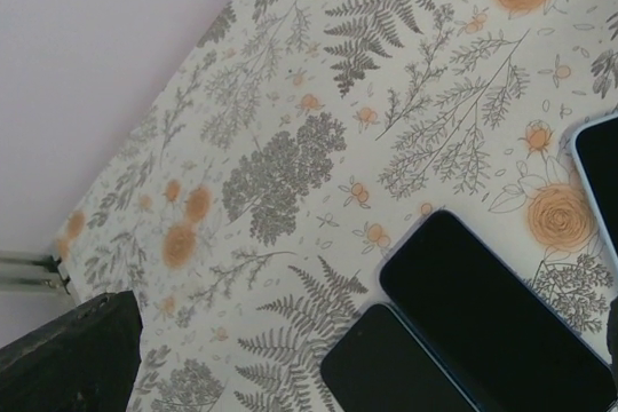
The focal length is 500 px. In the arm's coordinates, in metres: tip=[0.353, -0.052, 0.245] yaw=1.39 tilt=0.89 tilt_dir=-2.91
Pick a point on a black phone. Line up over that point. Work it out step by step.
Black phone: pixel (382, 374)
Where the gripper would land: (552, 321)
Offset right in the picture ≈ -0.109 m
Offset up in the picture ≈ -0.031 m
Picture right, in the arm's axes = (cos(yaw), sin(yaw)) = (cos(1.39), sin(1.39)) = (0.180, 0.984)
Picture up, in the arm's axes = (-sin(yaw), cos(yaw)) = (-0.984, 0.180)
Move = offset right × picture right + offset up × picture up = -0.109 × (0.180, 0.984) + (-0.031) × (-0.984, 0.180) = (0.011, -0.113) m
New position = tip + move = (0.353, -0.052) + (0.011, -0.113) = (0.364, -0.165) m
Length of the move = √(0.011² + (-0.113)²) = 0.114 m
Lined up already (within 0.02 m)? 0.114 ≥ 0.02, so no
